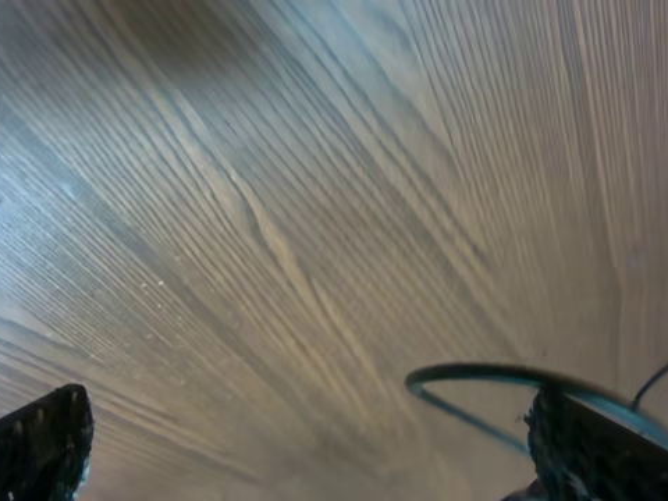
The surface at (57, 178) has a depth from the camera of 23.8 centimeters.
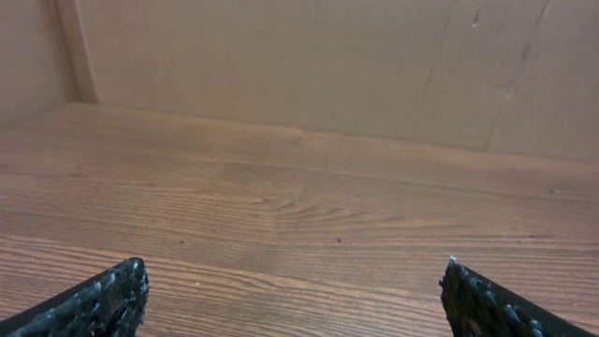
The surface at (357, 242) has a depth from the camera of 34.9 centimeters.
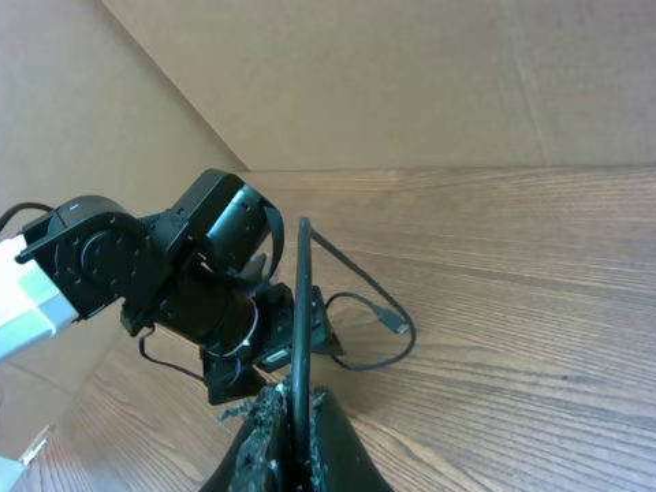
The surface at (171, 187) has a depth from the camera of 100.7 centimeters.
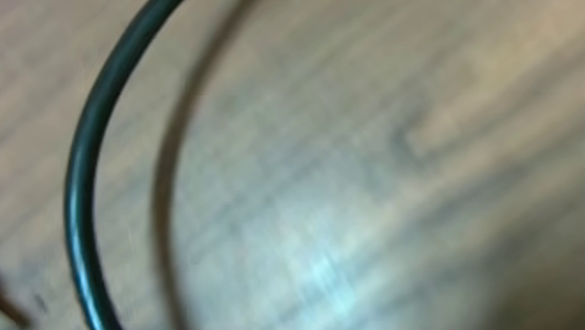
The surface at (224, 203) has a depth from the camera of 11.5 centimeters.
